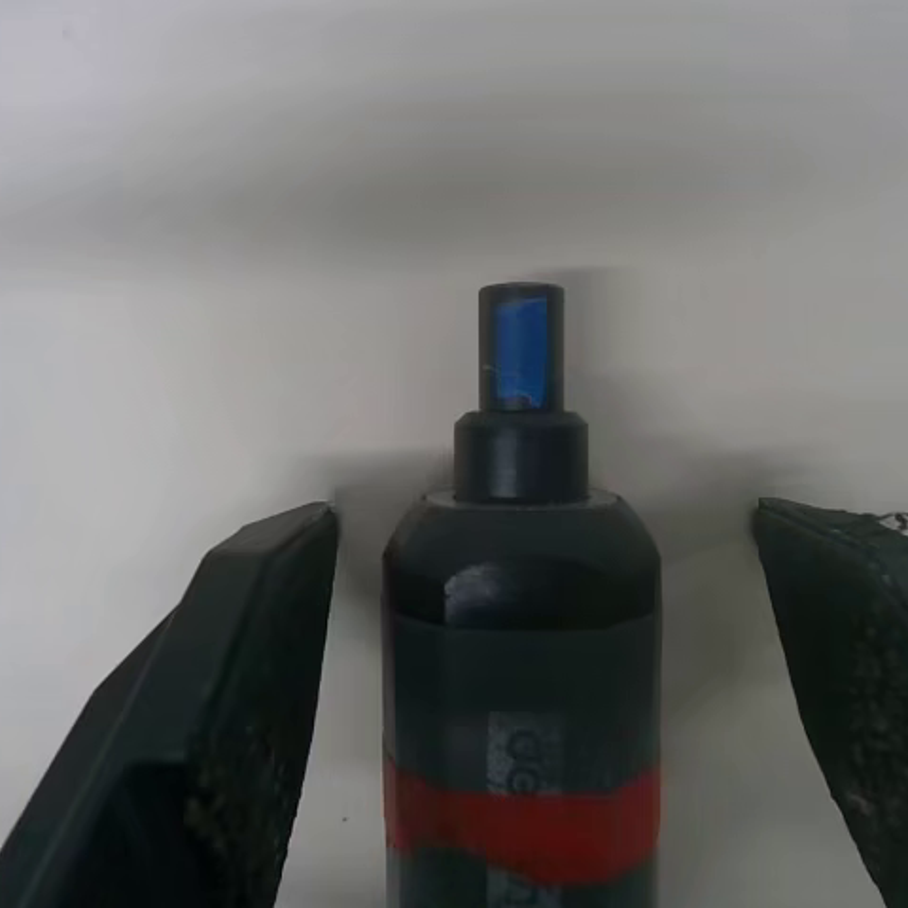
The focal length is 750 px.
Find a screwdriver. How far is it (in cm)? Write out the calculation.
Position in the image: (521, 625)
Endpoints: (383, 595), (661, 595)
Apparent size = 661 - 383 = 278 px
Actual size ≈ 3.2 cm
Depth = focal length * actual size / apparent size = 750 * 3.2 / 278 = 8.6 cm
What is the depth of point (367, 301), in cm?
10.4
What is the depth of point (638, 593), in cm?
8.4
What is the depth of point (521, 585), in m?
0.080
